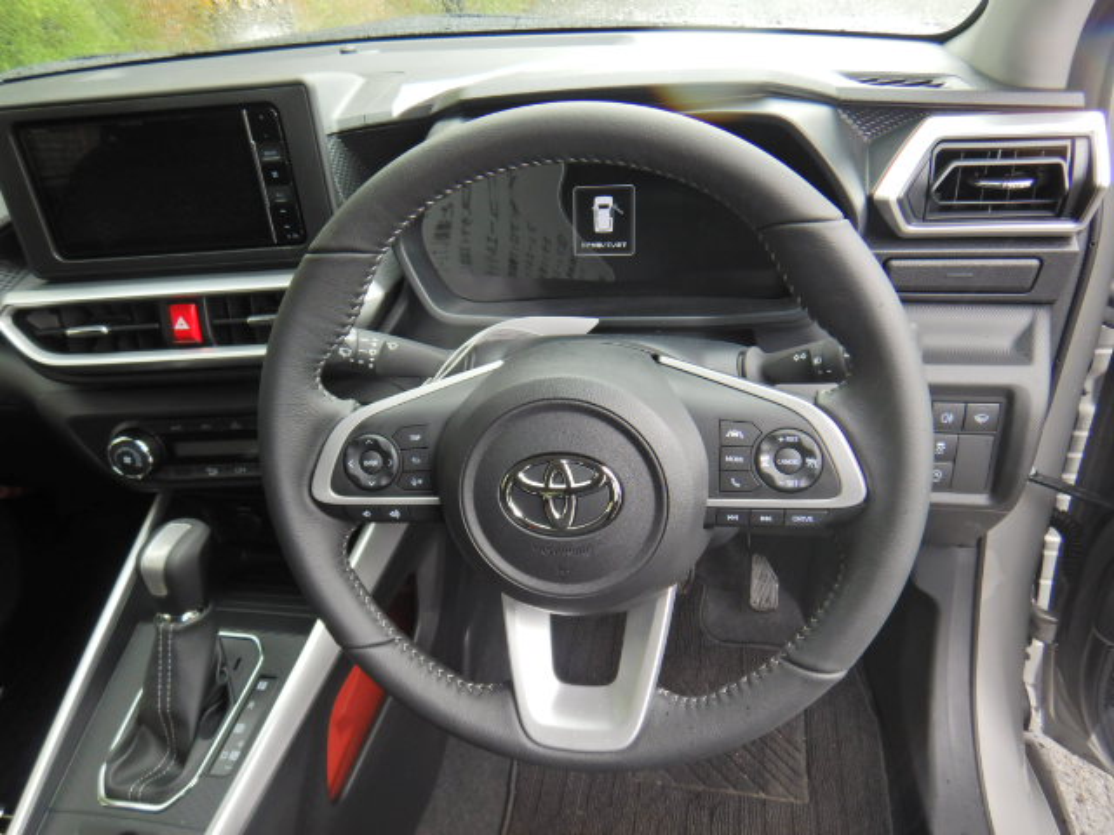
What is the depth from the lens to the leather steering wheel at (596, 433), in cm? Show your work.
Opposite edges: (258, 433), (934, 433)
Actual size across the view ≈ 38.6 cm
Size in pixels = 934 - 258 = 676 px
Focal length ≈ 770 px
Distance = focal length × actual size / size in pixels = 770 × 38.6 / 676 = 44.0 cm
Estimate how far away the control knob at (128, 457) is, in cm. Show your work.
Opposite edges: (106, 458), (156, 458)
Actual size across the view ≈ 4.4 cm
Size in pixels = 156 - 106 = 50 px
Distance = focal length × actual size / size in pixels = 770 × 4.4 / 50 = 67.8 cm
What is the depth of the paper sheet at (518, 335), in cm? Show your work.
Opposite edges: (433, 374), (598, 322)
Actual size across the view ≈ 11.2 cm
Size in pixels = √((598 - 433)² + (374 - 322)²) = 173 px
Distance = focal length × actual size / size in pixels = 770 × 11.2 / 173 = 49.8 cm
